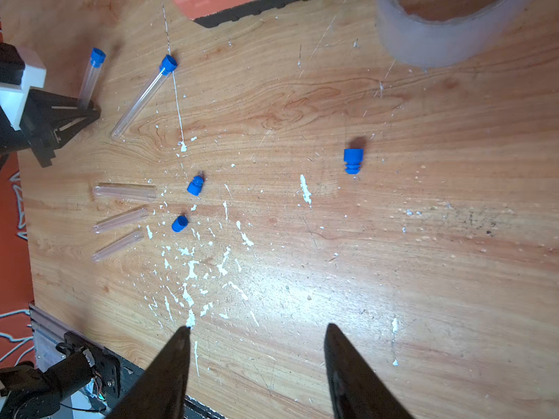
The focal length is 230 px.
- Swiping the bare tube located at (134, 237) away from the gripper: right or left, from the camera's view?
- Left.
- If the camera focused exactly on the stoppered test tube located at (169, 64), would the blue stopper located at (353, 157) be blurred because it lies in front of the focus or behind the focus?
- In front of the focus.
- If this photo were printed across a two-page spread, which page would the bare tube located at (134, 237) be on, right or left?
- Left.
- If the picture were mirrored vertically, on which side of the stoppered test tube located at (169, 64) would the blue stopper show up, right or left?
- Right.
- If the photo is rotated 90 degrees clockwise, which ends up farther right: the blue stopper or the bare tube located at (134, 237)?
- The blue stopper.
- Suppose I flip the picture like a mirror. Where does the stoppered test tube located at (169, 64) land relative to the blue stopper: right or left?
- Right.
